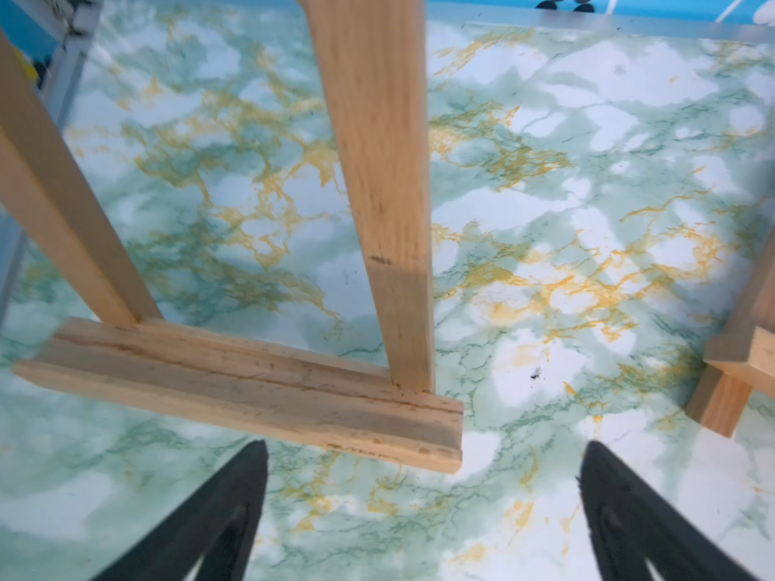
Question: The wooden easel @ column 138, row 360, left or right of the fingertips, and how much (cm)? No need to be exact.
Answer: left 12 cm

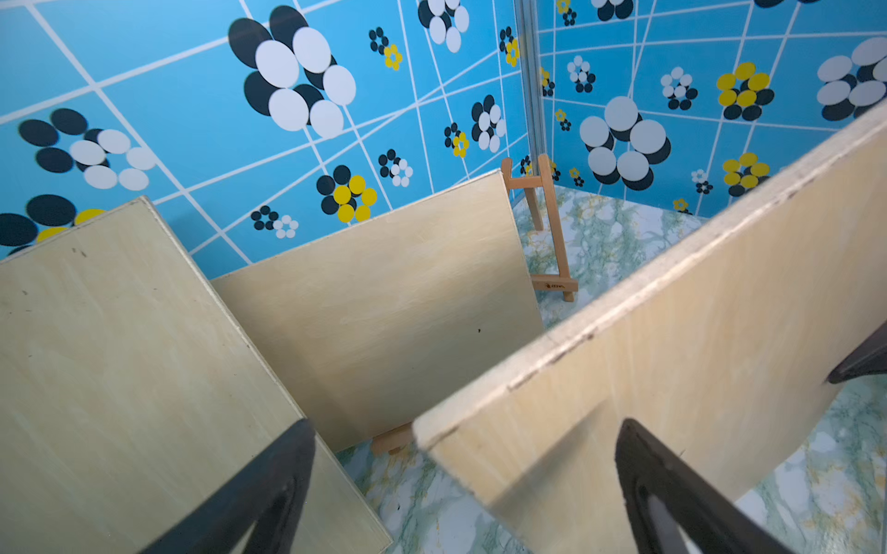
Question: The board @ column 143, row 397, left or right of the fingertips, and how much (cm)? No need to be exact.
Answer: left 31 cm

